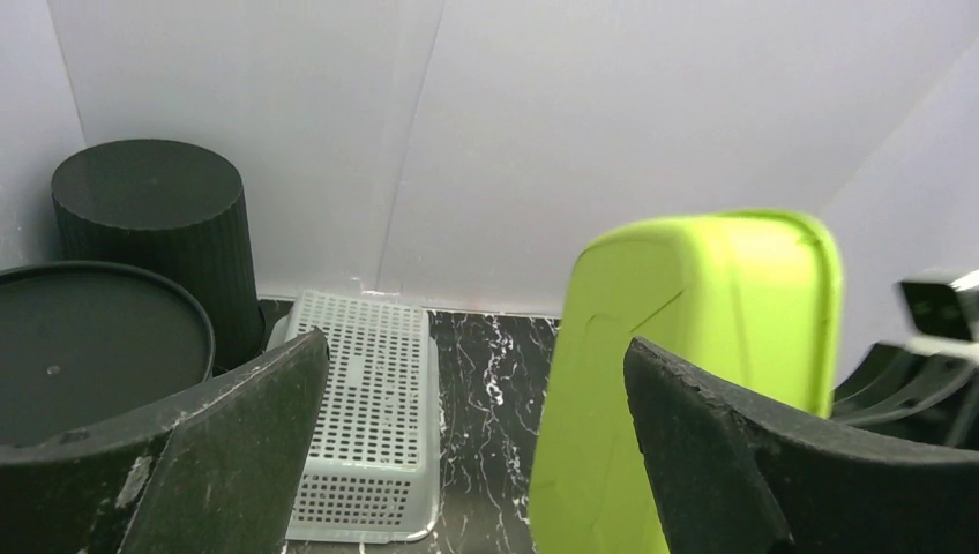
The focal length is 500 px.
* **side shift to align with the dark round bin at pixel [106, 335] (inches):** left 13
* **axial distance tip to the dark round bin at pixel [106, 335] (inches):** 6
